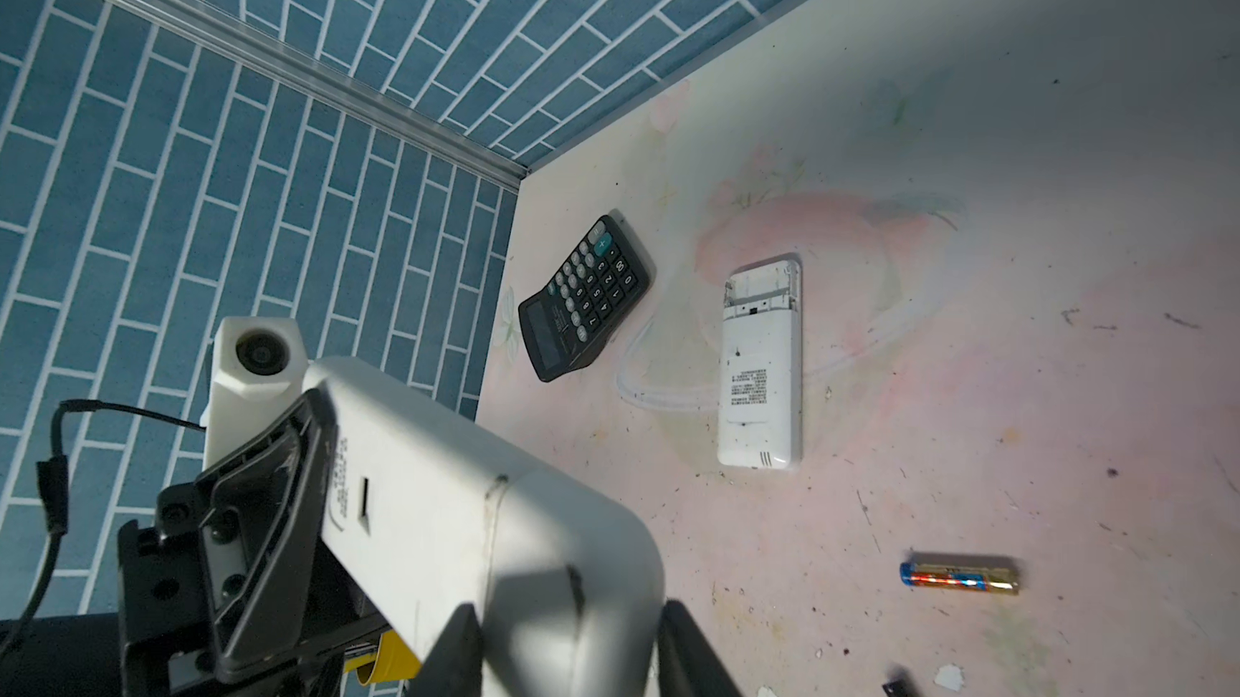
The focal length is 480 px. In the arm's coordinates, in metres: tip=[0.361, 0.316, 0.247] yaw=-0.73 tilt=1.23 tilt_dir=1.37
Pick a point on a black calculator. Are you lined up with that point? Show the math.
Black calculator: at (573, 313)
Going straight down, the gripper lands at: (992, 620)
Error right in the picture ≈ -0.250 m
Error up in the picture ≈ 0.262 m
Picture right, in the arm's axes = (cos(yaw), sin(yaw)) = (cos(-0.73), sin(-0.73)) = (0.745, -0.667)
Picture up, in the arm's axes = (-sin(yaw), cos(yaw)) = (0.667, 0.745)
Move = error right · picture right + error up · picture up = -0.250 · (0.745, -0.667) + 0.262 · (0.667, 0.745) = (-0.011, 0.362) m
Target = tip + move = (0.361, 0.316) + (-0.011, 0.362) = (0.350, 0.678) m
Length of the move = √((-0.011)² + 0.362²) = 0.362 m
Lined up (within 0.02 m)? 0.362 ≥ 0.02, so no
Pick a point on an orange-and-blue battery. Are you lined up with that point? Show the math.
Orange-and-blue battery: at (979, 578)
Going straight down, the gripper lands at: (992, 620)
Error right in the picture ≈ 0.004 m
Error up in the picture ≈ 0.015 m
Picture right, in the arm's axes = (cos(yaw), sin(yaw)) = (cos(-0.73), sin(-0.73)) = (0.745, -0.667)
Picture up, in the arm's axes = (-sin(yaw), cos(yaw)) = (0.667, 0.745)
Move = error right · picture right + error up · picture up = 0.004 · (0.745, -0.667) + 0.015 · (0.667, 0.745) = (0.013, 0.009) m
Target = tip + move = (0.361, 0.316) + (0.013, 0.009) = (0.374, 0.325) m
Length of the move = √(0.013² + 0.009²) = 0.016 m
Lined up (within 0.02 m)? 0.016 < 0.02, so yes
